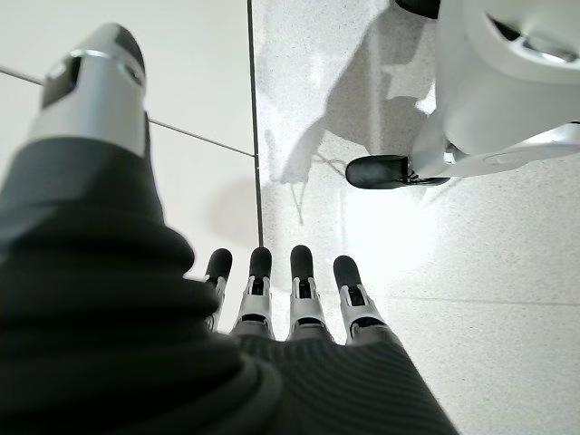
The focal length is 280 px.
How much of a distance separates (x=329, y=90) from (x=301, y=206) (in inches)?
9.52

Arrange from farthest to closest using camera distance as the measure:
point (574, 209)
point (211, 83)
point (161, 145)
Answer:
point (574, 209) > point (211, 83) > point (161, 145)

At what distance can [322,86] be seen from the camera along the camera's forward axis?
1.913ft

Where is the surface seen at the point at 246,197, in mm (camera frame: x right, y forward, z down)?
(-41, 494, -6)

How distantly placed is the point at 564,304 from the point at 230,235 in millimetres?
580

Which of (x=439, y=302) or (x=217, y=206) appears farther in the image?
(x=439, y=302)

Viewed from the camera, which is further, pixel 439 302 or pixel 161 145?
pixel 439 302

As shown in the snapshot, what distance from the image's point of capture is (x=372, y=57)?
56.4 centimetres

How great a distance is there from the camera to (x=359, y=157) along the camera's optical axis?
568 mm

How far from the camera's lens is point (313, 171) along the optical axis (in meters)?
0.589

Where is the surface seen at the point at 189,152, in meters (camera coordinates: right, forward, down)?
(-0.094, 0.334, -0.056)

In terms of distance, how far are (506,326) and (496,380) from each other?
0.099 meters

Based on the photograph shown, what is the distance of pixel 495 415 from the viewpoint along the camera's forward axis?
1.714 ft

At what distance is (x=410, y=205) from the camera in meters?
0.547

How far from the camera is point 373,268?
0.563 meters

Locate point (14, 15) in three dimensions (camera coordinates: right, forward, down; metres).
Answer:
(-0.150, 0.171, -0.109)

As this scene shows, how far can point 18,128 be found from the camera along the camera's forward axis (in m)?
0.171

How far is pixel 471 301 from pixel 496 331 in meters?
0.063

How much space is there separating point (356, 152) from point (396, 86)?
14.2 cm

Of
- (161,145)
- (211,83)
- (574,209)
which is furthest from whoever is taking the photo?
(574,209)

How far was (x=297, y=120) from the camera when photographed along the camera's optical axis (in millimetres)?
594

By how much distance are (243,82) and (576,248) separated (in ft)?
2.076

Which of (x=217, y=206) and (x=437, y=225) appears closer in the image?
(x=217, y=206)
